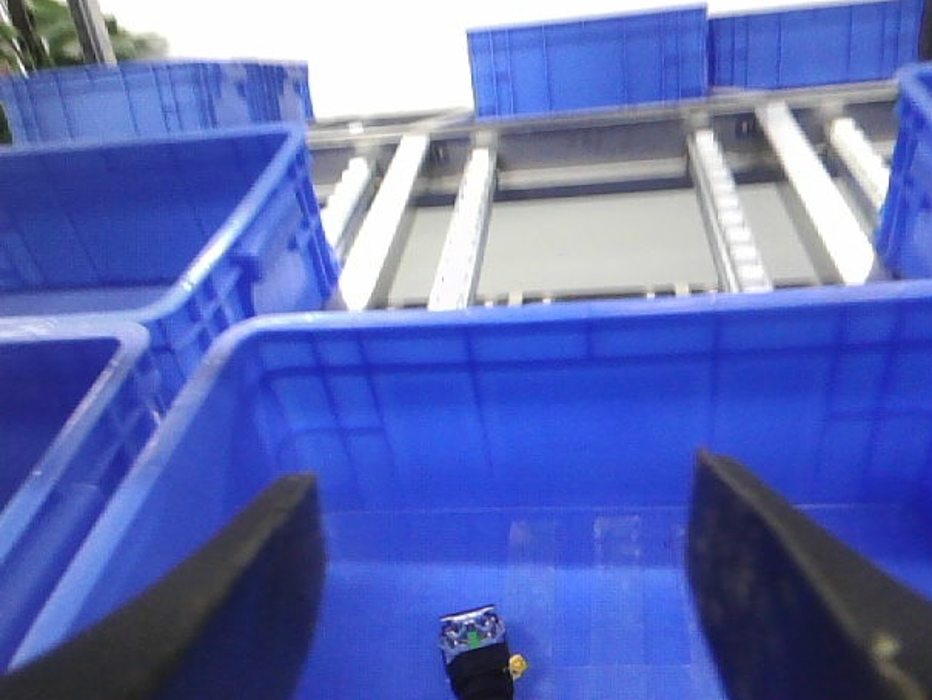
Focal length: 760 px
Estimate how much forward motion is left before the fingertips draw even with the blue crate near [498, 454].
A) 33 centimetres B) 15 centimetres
A
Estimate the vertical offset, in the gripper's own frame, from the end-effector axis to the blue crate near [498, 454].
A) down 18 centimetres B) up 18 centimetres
A
